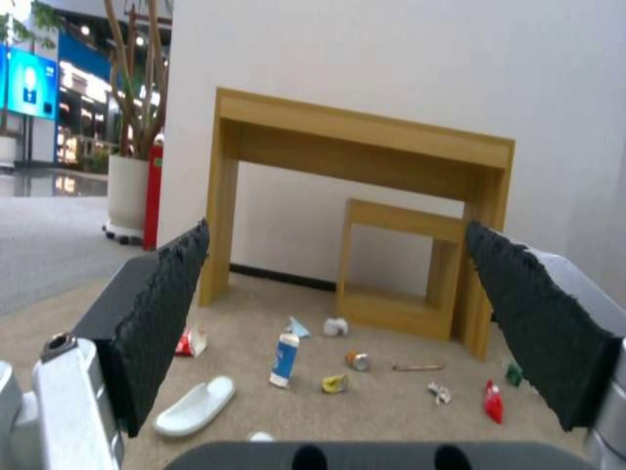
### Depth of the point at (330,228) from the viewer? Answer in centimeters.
Approximately 207.2 cm.

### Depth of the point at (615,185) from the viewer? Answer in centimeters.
Approximately 197.8 cm.

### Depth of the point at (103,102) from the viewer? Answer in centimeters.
Approximately 687.8 cm.

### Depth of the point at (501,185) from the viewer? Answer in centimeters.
Approximately 138.7 cm.

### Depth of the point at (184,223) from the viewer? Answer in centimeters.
Approximately 208.0 cm.

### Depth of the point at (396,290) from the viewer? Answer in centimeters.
Approximately 205.1 cm.

